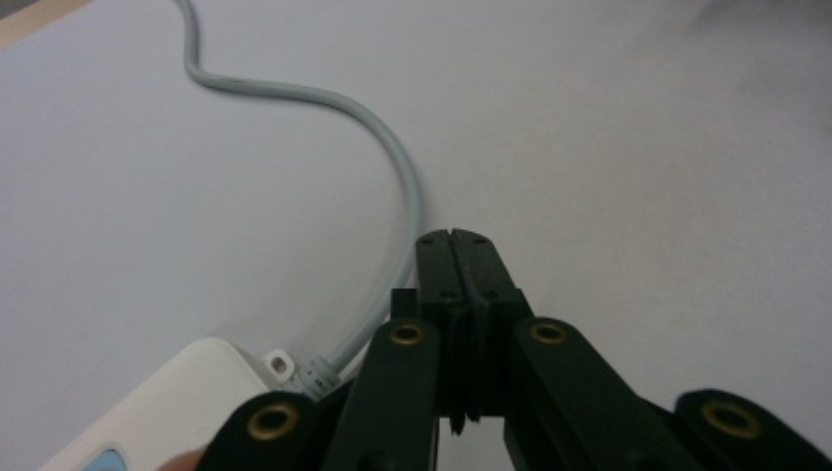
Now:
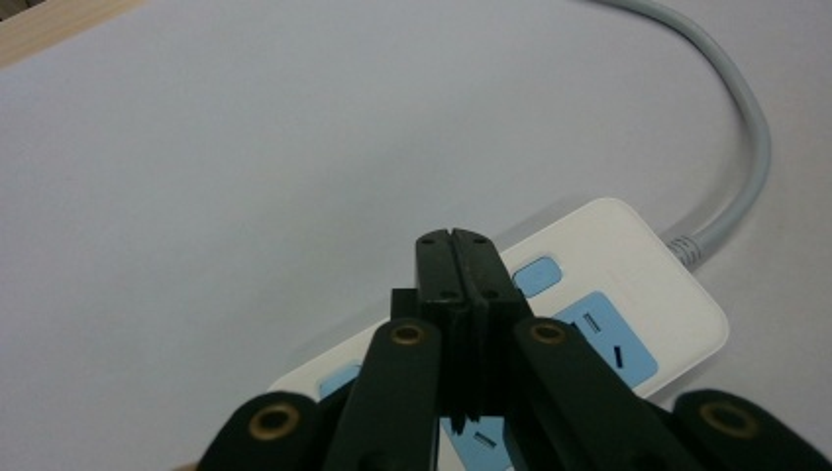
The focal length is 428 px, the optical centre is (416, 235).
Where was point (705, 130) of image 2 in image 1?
[370, 207]
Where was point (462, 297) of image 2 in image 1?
on the gripper
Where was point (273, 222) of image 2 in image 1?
out of view
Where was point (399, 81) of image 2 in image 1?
[29, 234]
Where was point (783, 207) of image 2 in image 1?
hidden
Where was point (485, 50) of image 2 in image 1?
[138, 173]
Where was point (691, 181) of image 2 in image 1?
[357, 270]
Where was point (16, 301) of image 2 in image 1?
out of view
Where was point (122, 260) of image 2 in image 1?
out of view
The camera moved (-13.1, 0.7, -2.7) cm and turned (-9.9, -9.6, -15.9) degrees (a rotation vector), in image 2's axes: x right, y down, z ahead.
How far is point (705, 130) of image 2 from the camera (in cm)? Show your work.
Match in image 1: (370, 207)
Lens distortion: small
Corrected for the turn = (370, 207) rotated by (9.9, 9.6, 15.9) degrees = (461, 130)
Shift in x = 461 - 705 = -244 px
Pixels from centre = 461 - 416 = 45 px
Depth = (focal length * move right - pixels from centre * move ahead) / shift = (428 * (-13.1) - 45 * (-2.7)) / (-244) = (-5606.8 - (-121.5)) / (-244) = -5485.3 / (-244) = 22.5 cm
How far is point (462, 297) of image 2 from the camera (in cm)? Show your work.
Match in image 1: it moves with the camera, so can't triangulate
Depth by eye: about 8.3 cm
